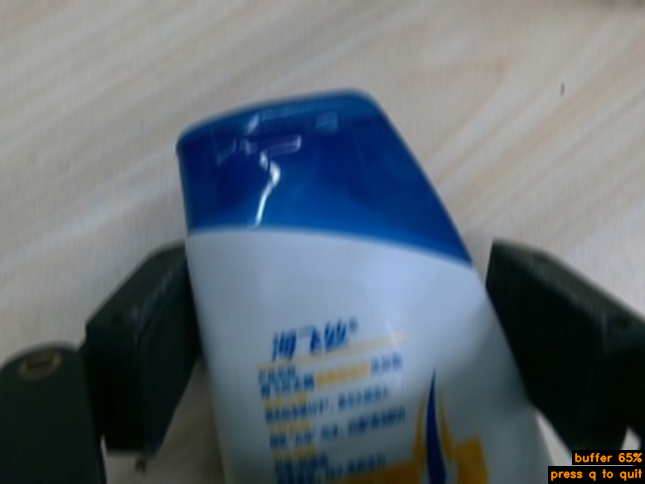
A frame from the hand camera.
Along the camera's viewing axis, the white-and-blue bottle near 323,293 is 7.2 centimeters out.
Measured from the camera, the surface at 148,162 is 11.2 centimeters away.
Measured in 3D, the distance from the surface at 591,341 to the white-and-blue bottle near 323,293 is 4.1 centimeters.
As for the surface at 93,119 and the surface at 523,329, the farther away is the surface at 93,119.
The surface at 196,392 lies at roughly 9.2 centimeters from the camera.
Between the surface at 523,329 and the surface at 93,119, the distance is 11.4 centimeters.
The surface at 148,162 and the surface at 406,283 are 7.6 centimeters apart.
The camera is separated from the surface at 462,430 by 7.0 centimeters.
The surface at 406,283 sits 7.4 centimeters from the camera.
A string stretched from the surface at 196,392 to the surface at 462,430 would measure 5.4 centimeters.
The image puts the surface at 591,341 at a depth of 6.7 centimeters.
